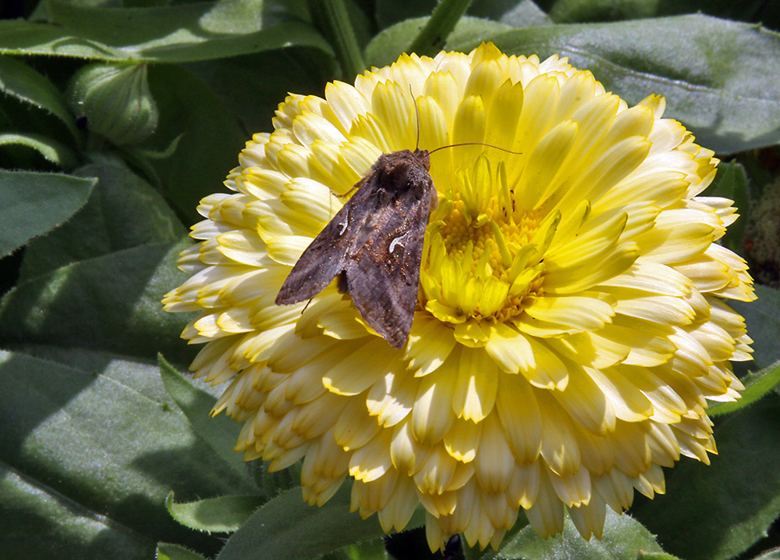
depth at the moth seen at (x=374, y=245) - 11 cm
